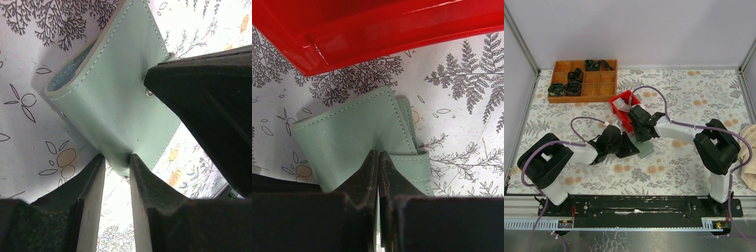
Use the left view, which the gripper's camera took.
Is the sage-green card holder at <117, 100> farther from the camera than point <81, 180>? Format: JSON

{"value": true}

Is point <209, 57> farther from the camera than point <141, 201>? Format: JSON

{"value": true}

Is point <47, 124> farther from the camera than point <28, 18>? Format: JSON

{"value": true}

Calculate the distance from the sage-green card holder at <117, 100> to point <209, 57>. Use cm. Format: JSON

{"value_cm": 5.0}

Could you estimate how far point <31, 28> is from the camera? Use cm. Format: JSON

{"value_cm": 9.3}

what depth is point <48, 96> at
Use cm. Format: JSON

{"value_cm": 9.9}

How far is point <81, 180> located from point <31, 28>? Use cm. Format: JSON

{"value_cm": 6.7}

